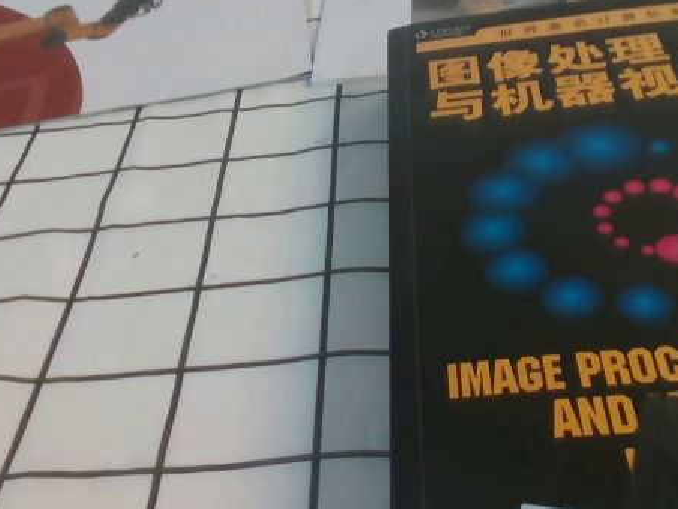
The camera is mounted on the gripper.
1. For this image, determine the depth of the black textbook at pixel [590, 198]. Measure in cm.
28.6 cm
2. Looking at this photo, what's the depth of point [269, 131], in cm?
39.7 cm
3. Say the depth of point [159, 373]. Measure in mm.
299 mm
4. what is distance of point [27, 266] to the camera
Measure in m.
0.352 m
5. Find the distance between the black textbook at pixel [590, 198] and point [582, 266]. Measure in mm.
31 mm
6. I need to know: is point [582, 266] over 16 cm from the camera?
yes
